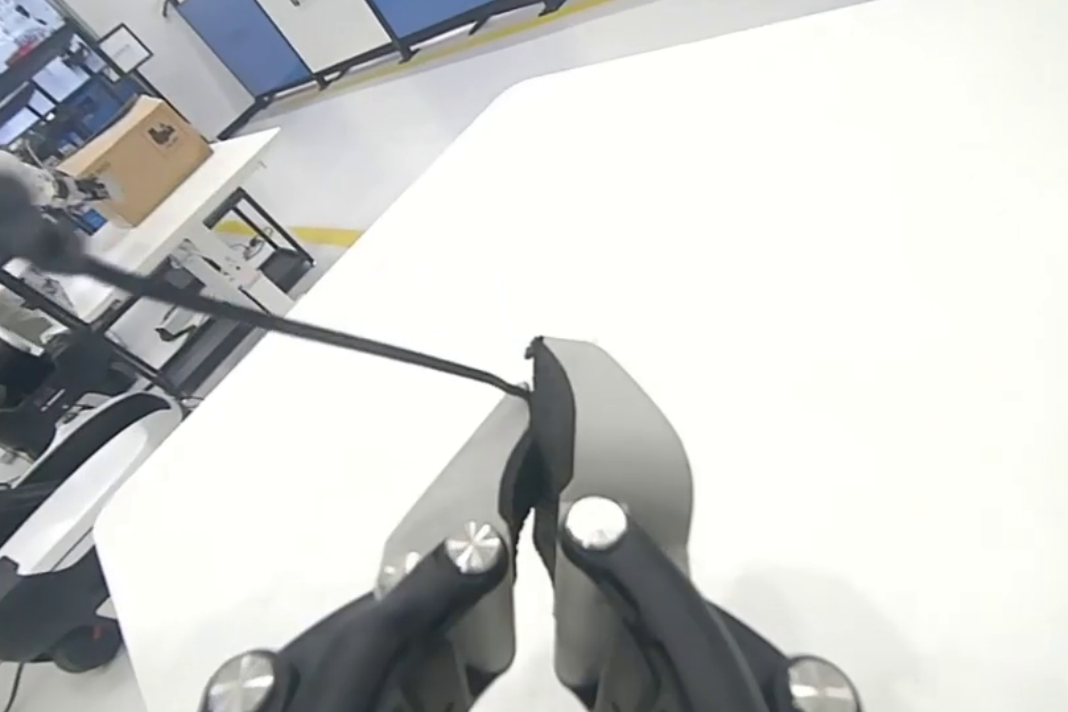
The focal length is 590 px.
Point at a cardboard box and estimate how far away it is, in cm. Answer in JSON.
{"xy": [132, 156], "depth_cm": 154.2}
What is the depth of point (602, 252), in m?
0.354
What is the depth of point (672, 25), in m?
2.039
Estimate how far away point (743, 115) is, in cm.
36.5
